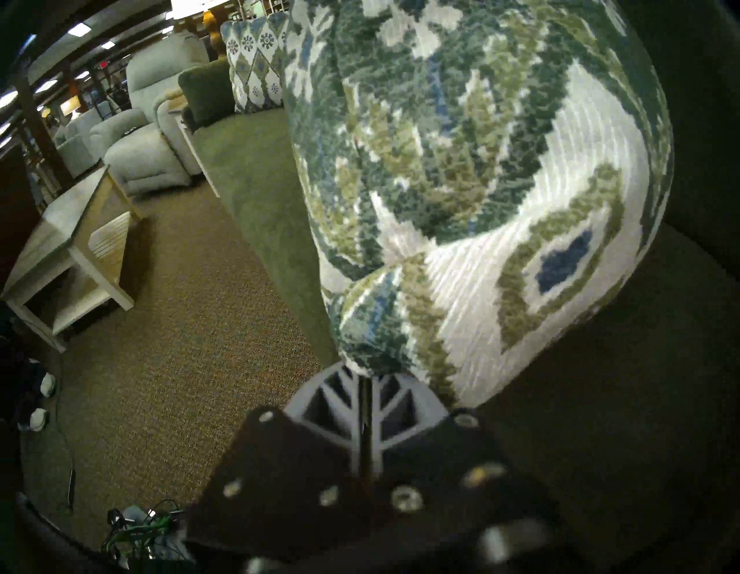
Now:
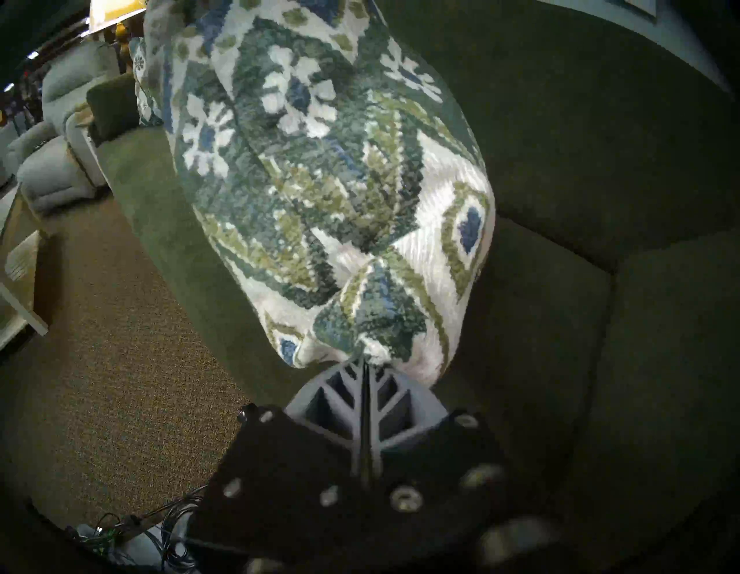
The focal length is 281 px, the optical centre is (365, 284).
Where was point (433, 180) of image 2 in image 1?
moved
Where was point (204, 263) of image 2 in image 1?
[309, 246]
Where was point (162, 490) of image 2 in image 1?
hidden
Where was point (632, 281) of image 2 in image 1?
out of view
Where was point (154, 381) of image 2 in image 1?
[237, 364]
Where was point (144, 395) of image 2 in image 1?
[226, 377]
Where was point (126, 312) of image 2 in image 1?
[216, 294]
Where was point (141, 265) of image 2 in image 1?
[234, 251]
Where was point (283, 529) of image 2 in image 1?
on the gripper
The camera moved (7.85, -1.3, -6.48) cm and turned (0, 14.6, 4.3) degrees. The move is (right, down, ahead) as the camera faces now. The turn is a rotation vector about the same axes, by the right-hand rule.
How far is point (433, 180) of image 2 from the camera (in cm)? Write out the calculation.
Match in image 1: it moved, so can't triangulate
Depth by eye ≈ 13.1 cm
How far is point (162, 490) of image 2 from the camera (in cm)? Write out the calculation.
Match in image 1: hidden, so can't triangulate
Depth by eye ≈ 65.8 cm
